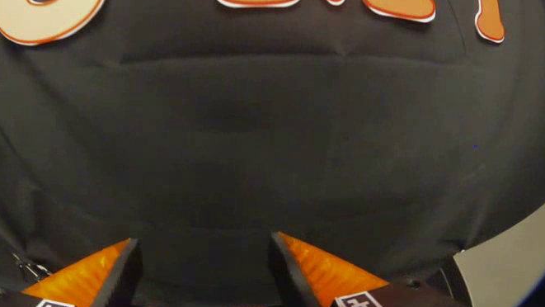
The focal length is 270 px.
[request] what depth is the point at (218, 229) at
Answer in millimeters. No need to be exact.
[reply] 560
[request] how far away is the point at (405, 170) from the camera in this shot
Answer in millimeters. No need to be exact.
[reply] 533
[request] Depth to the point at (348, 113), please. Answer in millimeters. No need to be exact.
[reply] 437
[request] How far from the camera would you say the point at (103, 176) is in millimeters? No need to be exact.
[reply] 453
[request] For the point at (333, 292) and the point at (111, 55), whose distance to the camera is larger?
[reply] point at (111, 55)
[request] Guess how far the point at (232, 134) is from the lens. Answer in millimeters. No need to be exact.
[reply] 431
